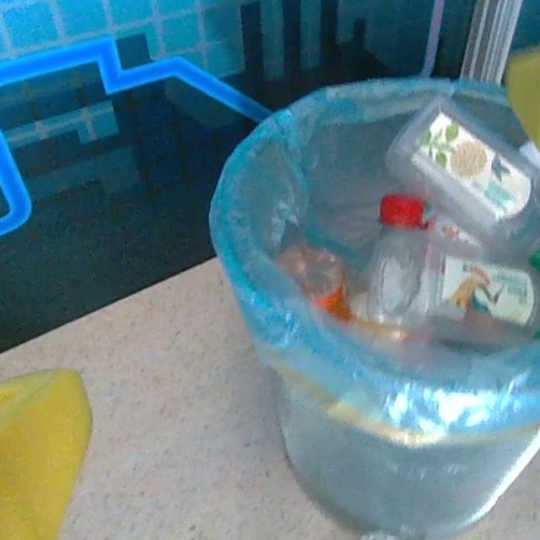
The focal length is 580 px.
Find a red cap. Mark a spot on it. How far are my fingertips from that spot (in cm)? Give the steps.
Where the fingertips would meet: at (343, 403), depth ≈ 9.3 cm
Red cap: at (402, 208), depth ≈ 38.8 cm
Ahead = object depth - fingertip depth = 38.8 - 9.3 = 29.5 cm
Right of the fingertips ≈ 4.4 cm
Down from the fingertips ≈ -2.4 cm
Distance = sqrt(ahead^2 + right^2 + down^2) = sqrt(29.5^2 + 4.4^2 + (-2.4)^2) = 29.9 cm
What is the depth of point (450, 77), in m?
0.739
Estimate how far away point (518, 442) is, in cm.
32.5
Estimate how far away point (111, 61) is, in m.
0.470
